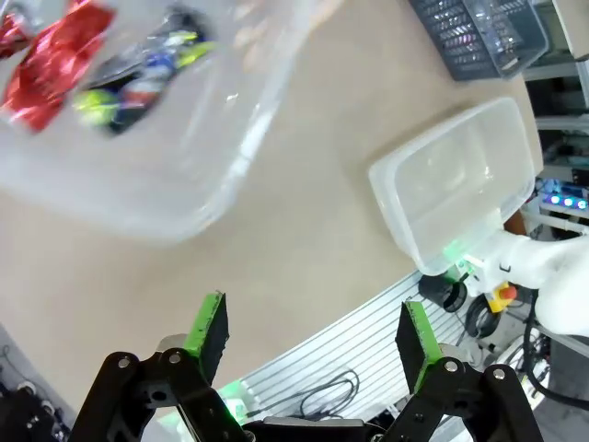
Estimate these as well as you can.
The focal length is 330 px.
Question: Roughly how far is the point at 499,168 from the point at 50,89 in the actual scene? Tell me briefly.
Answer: 854 mm

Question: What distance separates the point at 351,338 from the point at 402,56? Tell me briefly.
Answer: Approximately 629 mm.

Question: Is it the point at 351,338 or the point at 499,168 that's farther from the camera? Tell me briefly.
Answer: The point at 351,338, it's more distant.

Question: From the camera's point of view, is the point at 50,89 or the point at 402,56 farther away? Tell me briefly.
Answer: It would be the point at 402,56.

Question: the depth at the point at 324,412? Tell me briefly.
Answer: It's roughly 798 mm from the lens.

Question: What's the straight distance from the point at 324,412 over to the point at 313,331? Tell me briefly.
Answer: roughly 392 mm

